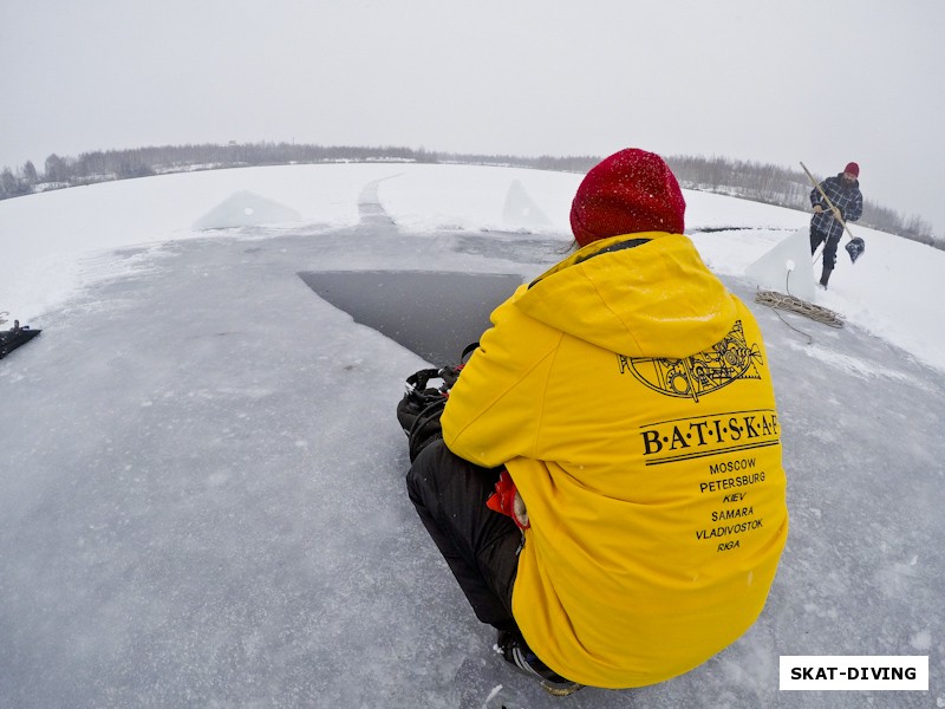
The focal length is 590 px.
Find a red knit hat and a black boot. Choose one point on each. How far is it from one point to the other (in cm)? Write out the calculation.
Red knit hat: at (627, 197), depth ≈ 110.4 cm
Black boot: at (533, 664), depth ≈ 121.5 cm
Difference in the image plane ≈ 94.5 cm
Depth difference = 121.5 - 110.4 = 11.1 cm
Straight-line distance = √(difference in the image plane² + depth difference²) = √(94.5² + 11.1²) = 95.1 cm
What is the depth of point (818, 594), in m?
1.563
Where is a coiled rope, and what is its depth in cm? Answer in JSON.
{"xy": [799, 309], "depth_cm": 389.4}
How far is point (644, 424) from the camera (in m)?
0.951
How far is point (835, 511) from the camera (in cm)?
188.3
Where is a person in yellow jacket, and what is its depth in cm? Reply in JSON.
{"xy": [611, 451], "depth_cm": 95.4}
